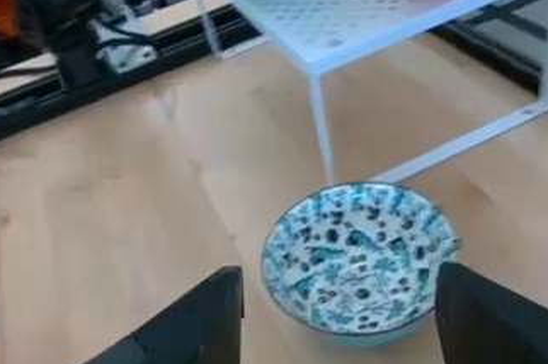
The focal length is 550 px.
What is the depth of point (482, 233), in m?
0.39
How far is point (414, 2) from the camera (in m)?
0.38
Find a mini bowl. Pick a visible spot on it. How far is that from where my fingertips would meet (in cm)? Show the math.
Where the fingertips would meet: pixel (335, 286), depth ≈ 10.9 cm
Mini bowl: pixel (359, 245), depth ≈ 37.9 cm
Forward = object depth − fingertip depth = 37.9 − 10.9 = 27.0 cm
Right of the fingertips ≈ 4.3 cm
Down from the fingertips ≈ 1.8 cm
Straight-line distance = √(forward² + right² + down²) = √(27.0² + 4.3² + 1.8²) = 27.4 cm
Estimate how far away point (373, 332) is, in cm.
30.0
